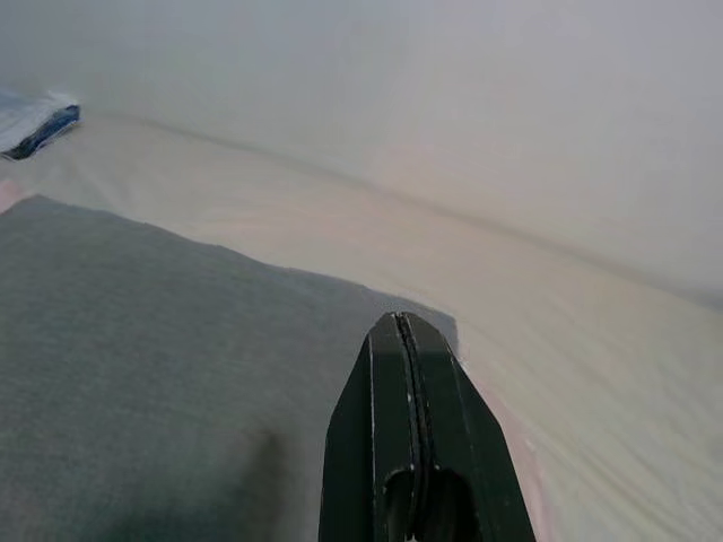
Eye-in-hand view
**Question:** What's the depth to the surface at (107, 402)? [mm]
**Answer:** About 236 mm.

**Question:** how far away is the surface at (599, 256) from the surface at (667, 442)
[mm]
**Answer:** About 375 mm.

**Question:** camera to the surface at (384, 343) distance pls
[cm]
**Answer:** About 8.9 cm.

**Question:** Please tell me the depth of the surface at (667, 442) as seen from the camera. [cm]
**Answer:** About 64.3 cm.

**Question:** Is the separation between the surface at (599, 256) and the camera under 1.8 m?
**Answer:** Yes.

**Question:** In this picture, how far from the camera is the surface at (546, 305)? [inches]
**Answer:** About 30.8 in.

